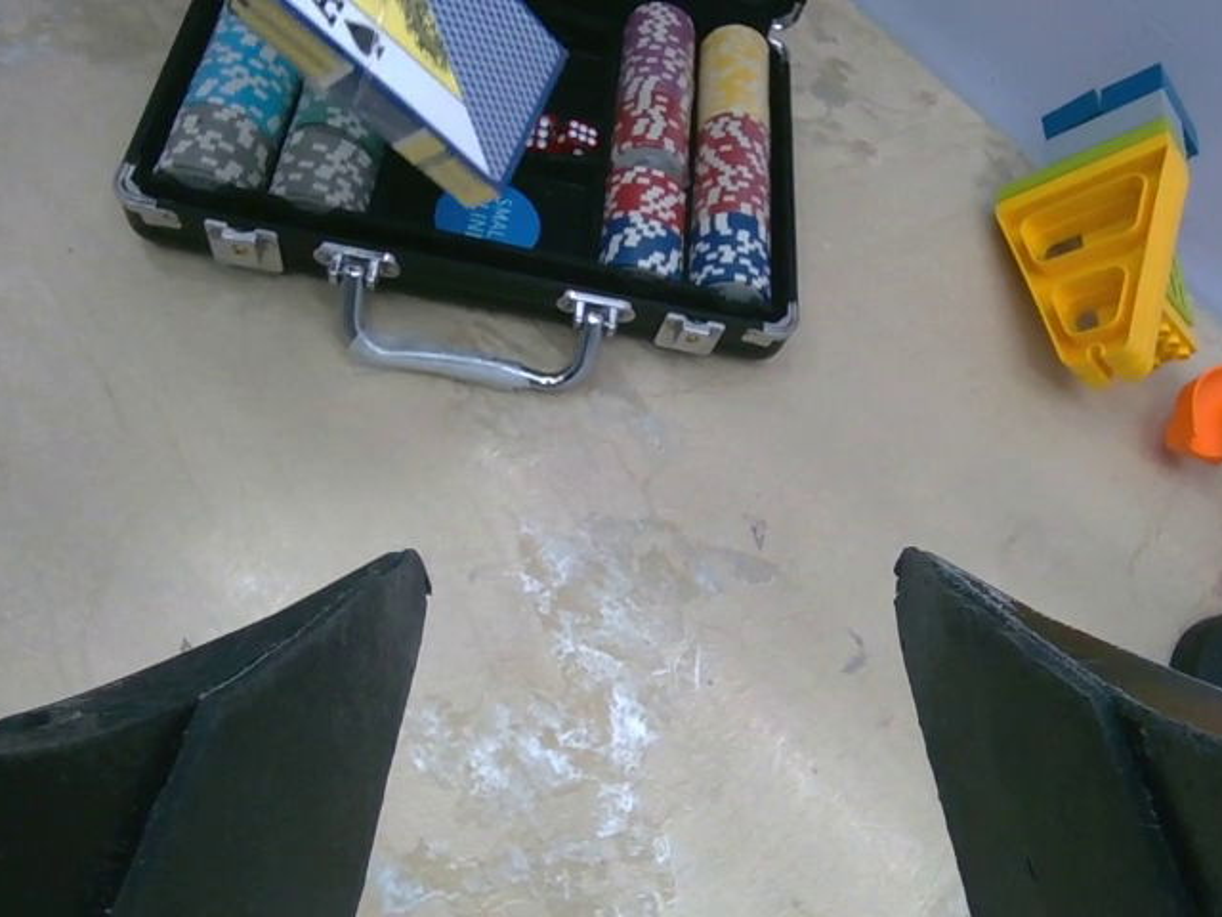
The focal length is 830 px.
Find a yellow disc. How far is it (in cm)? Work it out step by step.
Position in the image: (736, 46)
Endpoints: (699, 74), (768, 74)
Size in pixels = 768 - 699 = 69 px
Real size ≈ 3.7 cm
Distance from the camera = focal length * real size / size in pixels = 830 * 3.7 / 69 = 44.5 cm
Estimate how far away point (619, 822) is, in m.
0.318
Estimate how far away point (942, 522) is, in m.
0.415
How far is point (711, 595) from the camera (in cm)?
36.6
